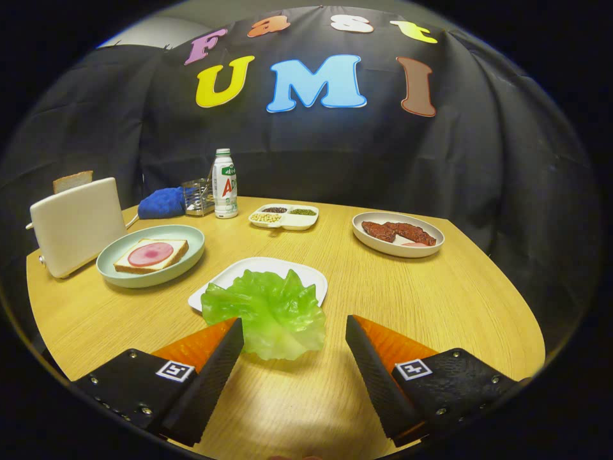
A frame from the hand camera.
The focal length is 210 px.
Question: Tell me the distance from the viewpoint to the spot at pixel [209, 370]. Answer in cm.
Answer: 6.7 cm

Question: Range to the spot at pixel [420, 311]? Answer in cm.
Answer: 18.5 cm

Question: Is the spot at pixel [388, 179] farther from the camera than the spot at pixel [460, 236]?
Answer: yep

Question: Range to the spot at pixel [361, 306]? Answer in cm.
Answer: 20.0 cm

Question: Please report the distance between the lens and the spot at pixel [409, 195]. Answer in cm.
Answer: 59.6 cm

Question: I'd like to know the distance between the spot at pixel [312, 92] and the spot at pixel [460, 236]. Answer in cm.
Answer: 63.9 cm

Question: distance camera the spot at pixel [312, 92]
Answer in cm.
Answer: 53.7 cm

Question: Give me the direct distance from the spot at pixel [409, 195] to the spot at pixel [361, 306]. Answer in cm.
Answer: 52.5 cm

